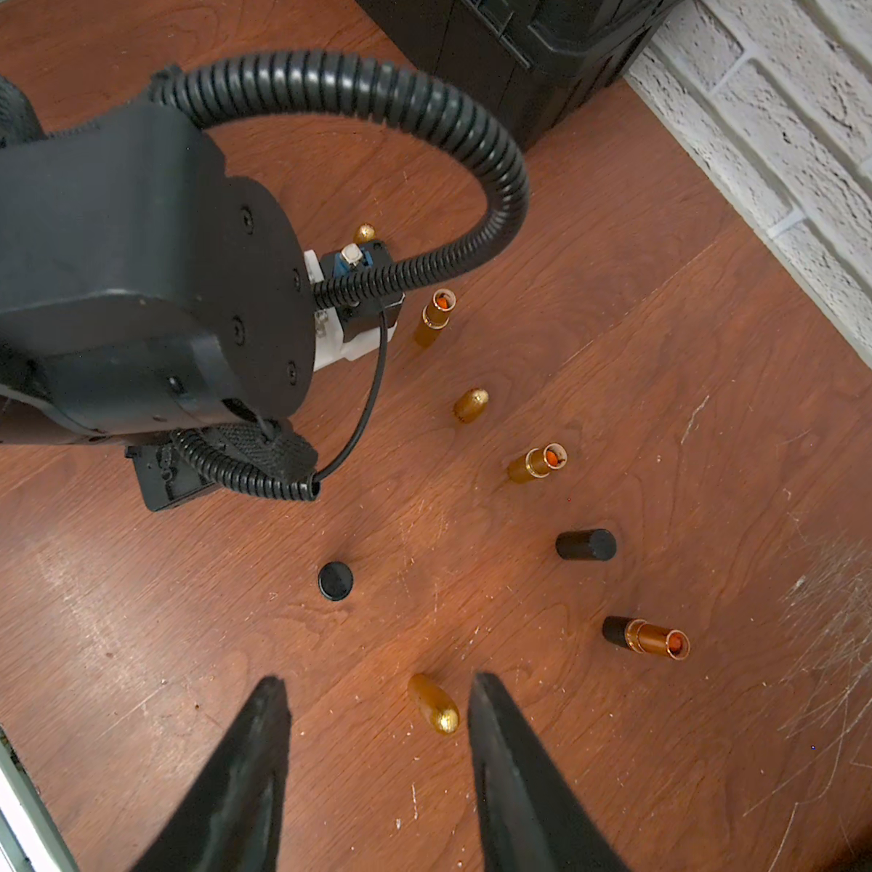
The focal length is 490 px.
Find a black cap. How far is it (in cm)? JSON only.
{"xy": [580, 543], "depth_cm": 34.0}
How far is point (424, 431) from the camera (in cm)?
37.7
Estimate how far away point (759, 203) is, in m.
0.482
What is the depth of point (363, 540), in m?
0.352
